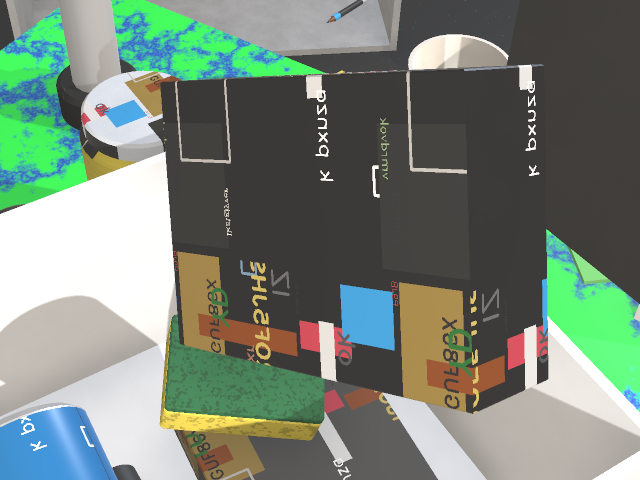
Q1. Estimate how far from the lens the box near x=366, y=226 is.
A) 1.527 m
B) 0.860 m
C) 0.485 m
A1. C

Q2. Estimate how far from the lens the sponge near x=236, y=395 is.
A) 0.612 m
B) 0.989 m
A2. A

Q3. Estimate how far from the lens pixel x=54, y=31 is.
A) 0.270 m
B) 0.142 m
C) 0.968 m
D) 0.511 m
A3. C

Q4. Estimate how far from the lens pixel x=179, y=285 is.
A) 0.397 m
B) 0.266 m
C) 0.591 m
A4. C

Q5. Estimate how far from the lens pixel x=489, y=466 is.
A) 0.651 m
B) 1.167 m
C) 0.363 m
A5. A

